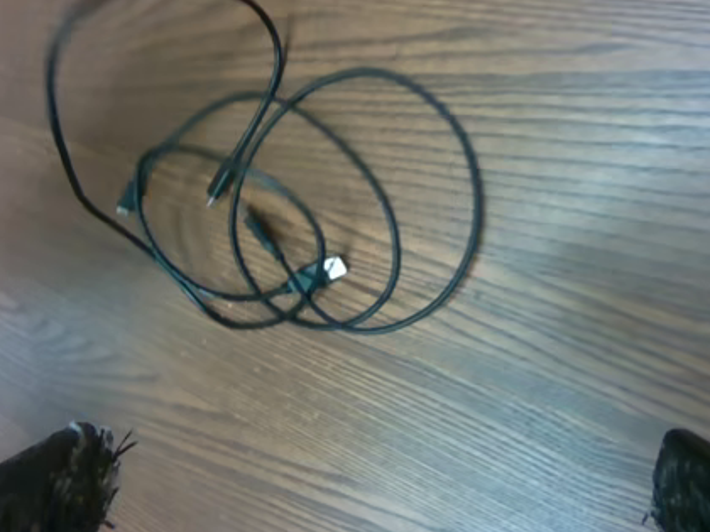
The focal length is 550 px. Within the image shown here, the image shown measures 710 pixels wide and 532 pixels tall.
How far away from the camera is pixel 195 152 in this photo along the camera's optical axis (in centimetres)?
39.8

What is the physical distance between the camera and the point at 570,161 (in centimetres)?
27.0

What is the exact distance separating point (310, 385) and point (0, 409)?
375 millimetres

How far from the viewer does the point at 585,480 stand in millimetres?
281

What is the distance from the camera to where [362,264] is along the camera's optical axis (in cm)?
33.7

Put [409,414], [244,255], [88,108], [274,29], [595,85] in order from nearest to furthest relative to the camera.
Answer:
1. [595,85]
2. [409,414]
3. [274,29]
4. [244,255]
5. [88,108]

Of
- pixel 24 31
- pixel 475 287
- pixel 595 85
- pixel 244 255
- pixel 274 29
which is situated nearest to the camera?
pixel 595 85

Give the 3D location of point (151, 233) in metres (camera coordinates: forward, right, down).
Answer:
(0.428, -0.154, -0.025)

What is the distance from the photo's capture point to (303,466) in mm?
375

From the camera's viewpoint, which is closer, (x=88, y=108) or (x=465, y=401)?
(x=465, y=401)

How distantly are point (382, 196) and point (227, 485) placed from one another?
24.7 cm

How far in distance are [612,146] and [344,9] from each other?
177 mm

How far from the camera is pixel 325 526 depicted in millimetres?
370

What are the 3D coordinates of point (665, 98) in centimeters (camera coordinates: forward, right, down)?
(24.6, 14.6, -7.9)

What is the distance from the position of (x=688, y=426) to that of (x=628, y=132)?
0.145 metres

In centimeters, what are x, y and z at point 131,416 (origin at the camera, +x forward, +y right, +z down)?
(46.1, -18.1, 12.2)

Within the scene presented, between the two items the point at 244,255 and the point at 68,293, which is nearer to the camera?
the point at 244,255

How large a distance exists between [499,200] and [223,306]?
21.1 cm

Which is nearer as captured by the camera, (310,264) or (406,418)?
(406,418)

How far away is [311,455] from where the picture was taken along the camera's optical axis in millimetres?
371

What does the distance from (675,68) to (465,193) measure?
0.117 m

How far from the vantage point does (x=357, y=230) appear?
0.336 m

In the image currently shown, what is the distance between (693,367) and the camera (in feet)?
0.821
